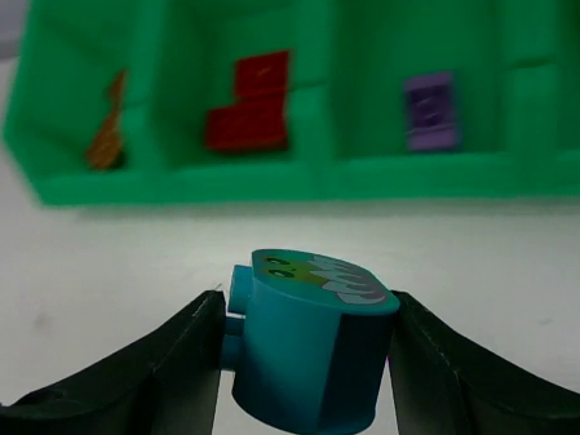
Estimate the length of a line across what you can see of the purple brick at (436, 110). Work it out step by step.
Real size ≈ 2.8 cm
Edges: (408, 112), (453, 110)
Apparent size = sqrt((453 - 408)^2 + (112 - 110)^2) = 45 px
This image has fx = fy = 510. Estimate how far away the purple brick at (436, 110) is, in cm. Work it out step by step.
Depth = focal length * real size / apparent size = 510 * 2.8 / 45 = 31.7 cm
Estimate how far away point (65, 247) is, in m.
0.44
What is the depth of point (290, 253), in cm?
15.9
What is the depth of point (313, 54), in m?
0.30
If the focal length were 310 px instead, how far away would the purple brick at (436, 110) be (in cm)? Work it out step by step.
Depth = focal length * real size / apparent size = 310 * 2.8 / 45 = 19.3 cm
